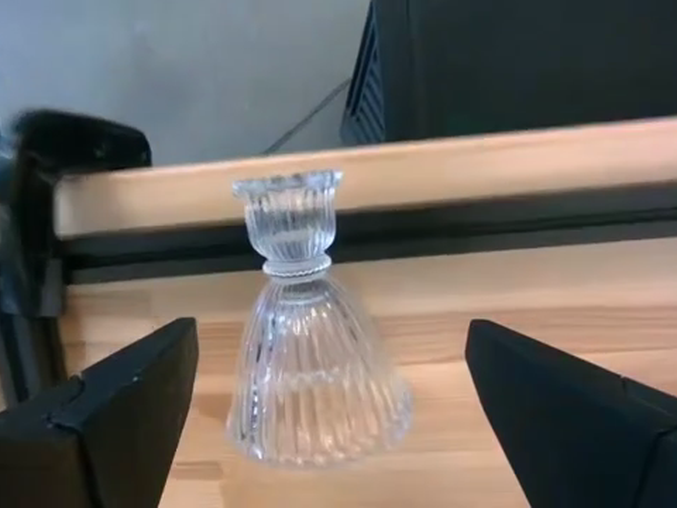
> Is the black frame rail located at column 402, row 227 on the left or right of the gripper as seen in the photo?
I'm going with right.
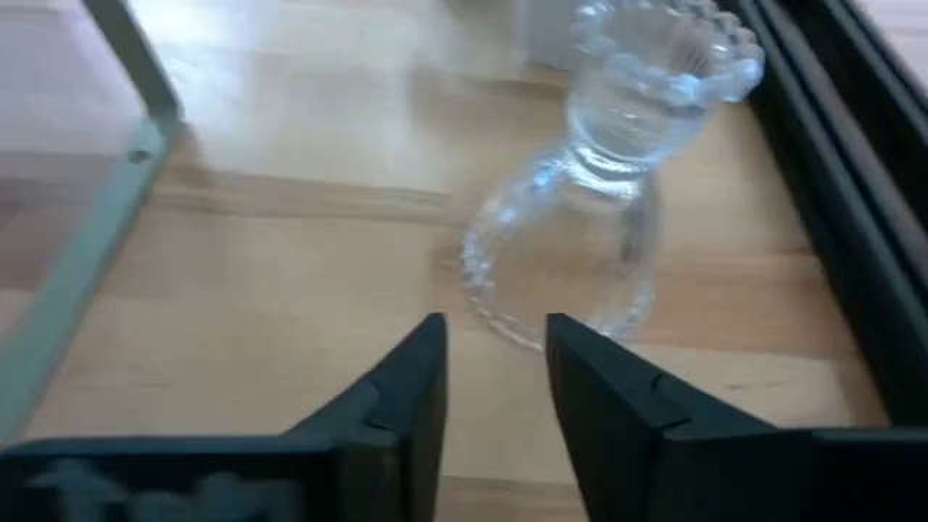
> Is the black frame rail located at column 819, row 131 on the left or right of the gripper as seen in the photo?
I'm going with right.
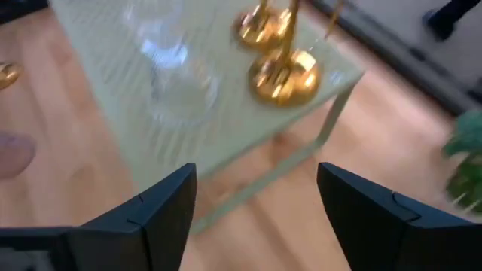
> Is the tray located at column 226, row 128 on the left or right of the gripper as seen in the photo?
I'm going with left.
